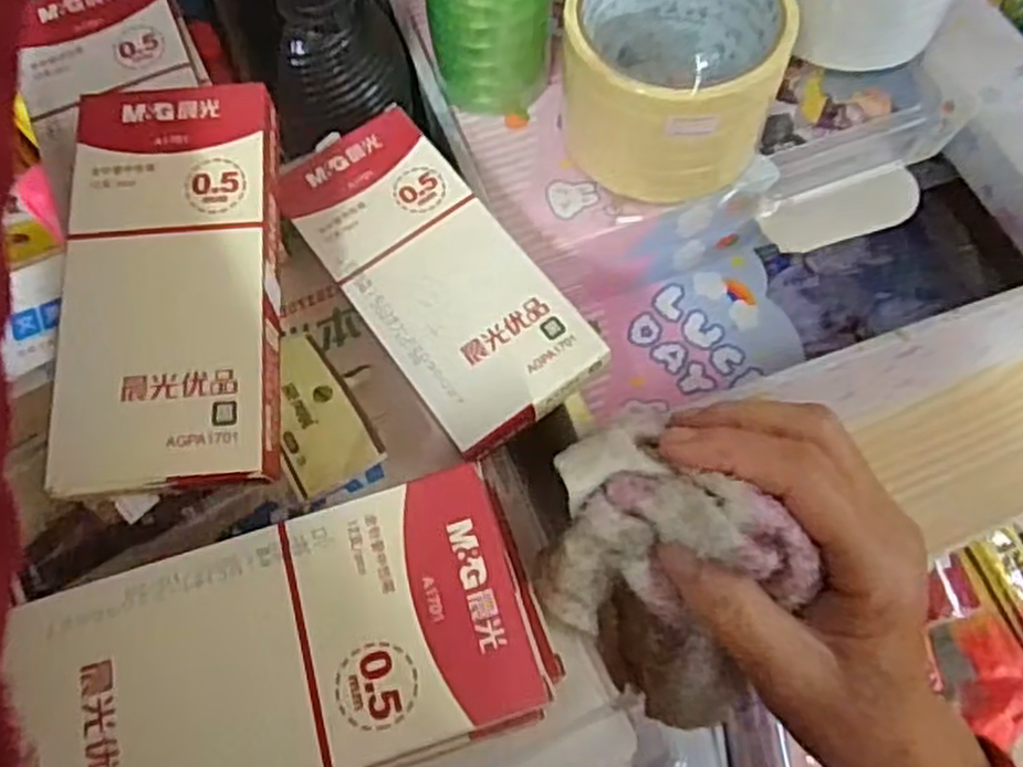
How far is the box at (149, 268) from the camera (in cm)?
28.8
